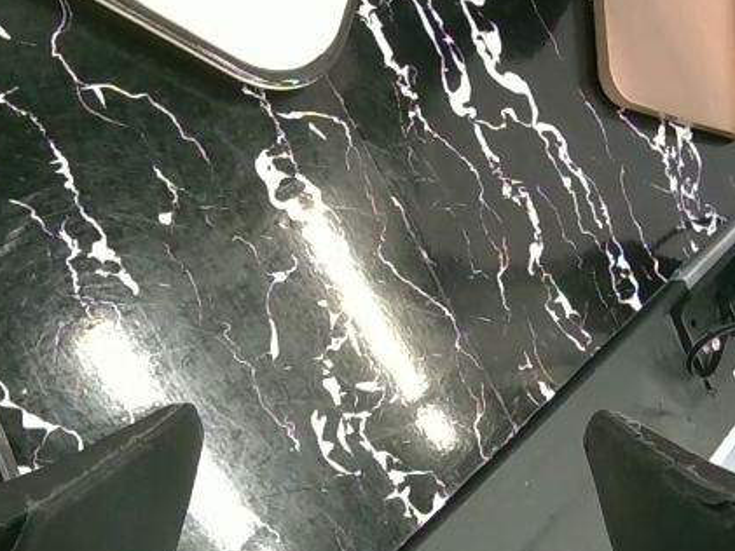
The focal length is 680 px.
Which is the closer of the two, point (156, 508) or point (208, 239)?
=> point (156, 508)
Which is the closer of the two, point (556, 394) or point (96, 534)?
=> point (96, 534)
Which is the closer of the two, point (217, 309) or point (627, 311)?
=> point (217, 309)
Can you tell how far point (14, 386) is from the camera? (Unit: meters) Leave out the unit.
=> 0.265
